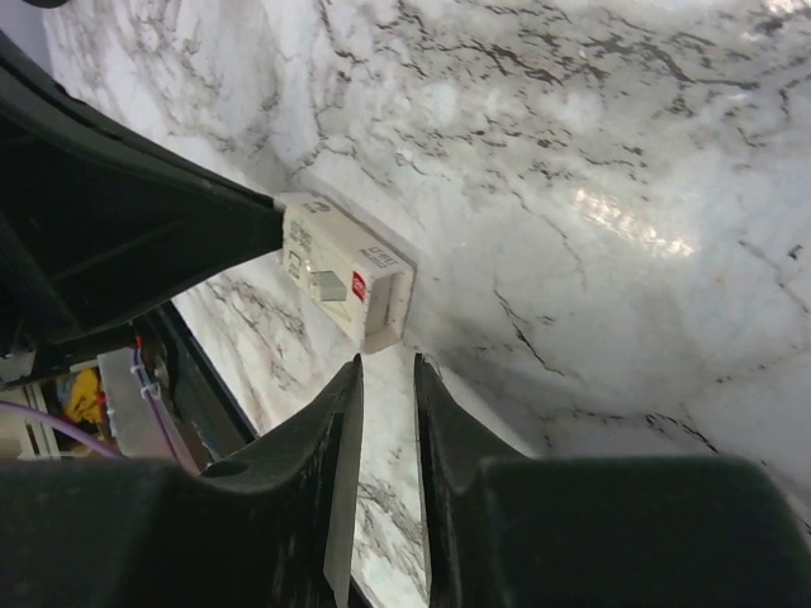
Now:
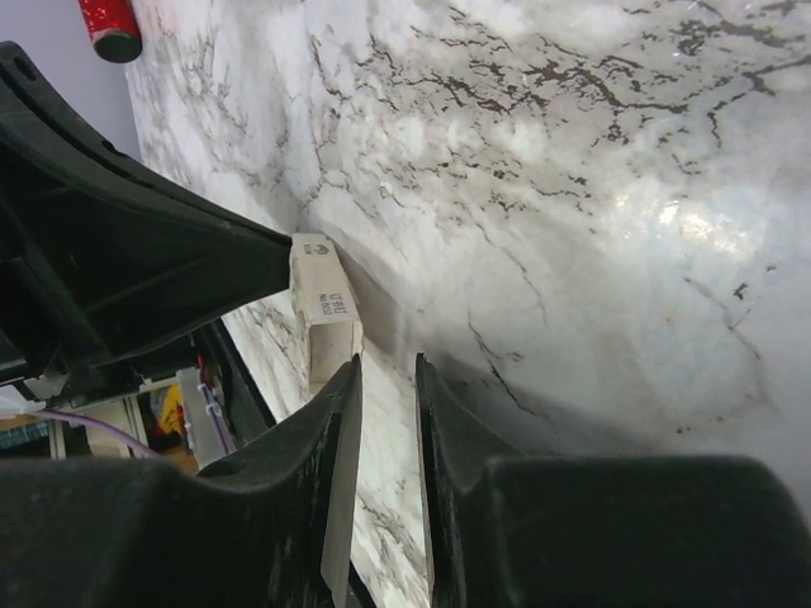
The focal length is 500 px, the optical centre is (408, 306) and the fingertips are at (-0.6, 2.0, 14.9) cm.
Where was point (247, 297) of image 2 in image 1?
[227, 262]
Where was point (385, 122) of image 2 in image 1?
[409, 87]
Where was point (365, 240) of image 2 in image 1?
[372, 208]
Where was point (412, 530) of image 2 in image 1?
[405, 497]
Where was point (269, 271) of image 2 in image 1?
[252, 234]
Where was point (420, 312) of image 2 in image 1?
[435, 280]
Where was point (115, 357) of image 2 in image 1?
[86, 332]
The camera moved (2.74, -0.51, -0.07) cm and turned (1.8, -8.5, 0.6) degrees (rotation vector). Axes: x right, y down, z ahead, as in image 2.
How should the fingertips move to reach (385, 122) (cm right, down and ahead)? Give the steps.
Same point in image 1: (409, 87)
Lens distortion: small
Corrected for the turn = (409, 87) rotated by (-1.8, 8.5, -0.6) degrees = (481, 103)
Shift in x = 481 - 385 = 96 px
Pixels from centre = 481 - 408 = 73 px
Depth = (focal length * move right - pixels from centre * move ahead) / shift = (500 * 2.74 - 73 * (-0.07)) / 96 = (1370 - (-5.11)) / 96 = 1375.11 / 96 = 14.3 cm
Right of the camera = (x - centre x) * depth / focal length = (385 - 408) * 14.3 / 500 = -0.7 cm
Down from the camera = (y - centre y) * depth / focal length = (122 - 306) * 14.3 / 500 = -5.3 cm
From the fingertips = (right, down, depth) - fingertips = (-0.7, -5.3, 14.3) - (-0.6, 2.0, 14.9) = (-0.1, -7.3, -0.6) cm
Would the fingertips close on that exact spot? no
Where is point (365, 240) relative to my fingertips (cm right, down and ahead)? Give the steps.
Same point in image 1: (372, 208)
Lens distortion: small
Corrected for the turn = (372, 208) rotated by (-1.8, 8.5, -0.6) degrees = (445, 224)
Shift in x = 445 - 365 = 80 px
Pixels from centre = 445 - 408 = 37 px
Depth = (focal length * move right - pixels from centre * move ahead) / shift = (500 * 2.74 - 37 * (-0.07)) / 80 = (1370 - (-2.59)) / 80 = 1372.59 / 80 = 17.2 cm
Right of the camera = (x - centre x) * depth / focal length = (365 - 408) * 17.2 / 500 = -1.5 cm
Down from the camera = (y - centre y) * depth / focal length = (240 - 306) * 17.2 / 500 = -2.3 cm
From the fingertips = (right, down, depth) - fingertips = (-1.5, -2.3, 17.2) - (-0.6, 2.0, 14.9) = (-0.9, -4.3, 2.3) cm
Would the fingertips close on that exact spot? no
